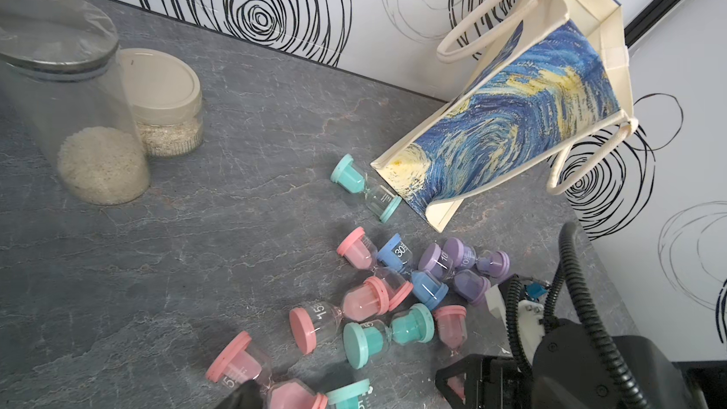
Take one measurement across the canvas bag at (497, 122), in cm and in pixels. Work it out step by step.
Actual span: about 44.2 cm
Edge pixels: (409, 204), (620, 8)
Span in the image = sqrt((620 - 409)^2 + (204 - 8)^2) = 288 px
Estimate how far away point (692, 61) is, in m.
0.605
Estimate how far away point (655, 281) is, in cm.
65.1
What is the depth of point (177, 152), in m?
0.329
